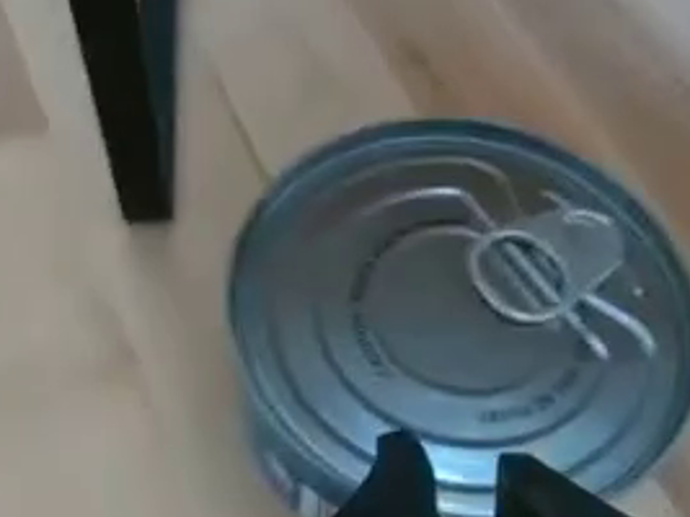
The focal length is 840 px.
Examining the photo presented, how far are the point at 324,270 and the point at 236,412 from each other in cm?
4.1

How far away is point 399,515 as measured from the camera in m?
0.082

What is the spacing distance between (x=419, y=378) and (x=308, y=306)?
23mm

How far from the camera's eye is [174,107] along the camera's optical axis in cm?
22.6

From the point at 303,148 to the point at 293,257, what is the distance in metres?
0.076

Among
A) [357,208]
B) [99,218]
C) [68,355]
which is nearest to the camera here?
[357,208]

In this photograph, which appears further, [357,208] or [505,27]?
[505,27]

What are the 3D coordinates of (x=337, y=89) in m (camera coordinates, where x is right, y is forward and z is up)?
(-0.002, 0.237, 0.046)

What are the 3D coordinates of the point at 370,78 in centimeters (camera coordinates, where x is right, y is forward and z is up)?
(0.8, 24.1, 4.9)

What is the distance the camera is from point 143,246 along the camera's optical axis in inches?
7.79

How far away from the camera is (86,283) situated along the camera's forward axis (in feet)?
0.625

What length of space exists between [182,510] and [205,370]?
0.103ft

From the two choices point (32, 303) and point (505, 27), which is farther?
point (505, 27)

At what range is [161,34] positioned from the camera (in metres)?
0.238

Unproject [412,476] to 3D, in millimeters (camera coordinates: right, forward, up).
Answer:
(8, 94, -25)

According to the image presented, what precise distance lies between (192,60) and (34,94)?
4.2 cm

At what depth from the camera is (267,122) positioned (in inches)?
8.90

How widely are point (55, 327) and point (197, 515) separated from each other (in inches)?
2.10

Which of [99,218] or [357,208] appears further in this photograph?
[99,218]

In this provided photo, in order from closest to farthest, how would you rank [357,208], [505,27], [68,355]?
[357,208], [68,355], [505,27]

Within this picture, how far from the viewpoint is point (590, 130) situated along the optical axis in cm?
23.6

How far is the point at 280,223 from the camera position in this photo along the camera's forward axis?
15.4 cm

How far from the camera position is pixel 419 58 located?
0.248 meters
